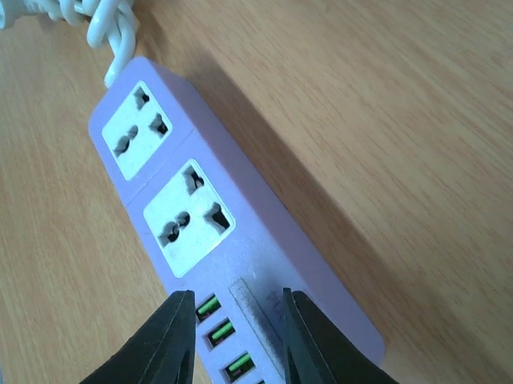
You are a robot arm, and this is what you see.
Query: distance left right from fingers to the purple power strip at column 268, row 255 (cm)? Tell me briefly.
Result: About 0.9 cm to the right.
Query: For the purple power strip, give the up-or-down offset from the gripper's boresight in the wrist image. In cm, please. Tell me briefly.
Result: Approximately 0.6 cm up.
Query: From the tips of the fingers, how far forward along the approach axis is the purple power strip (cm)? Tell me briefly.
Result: 1.7 cm in the pointing direction.
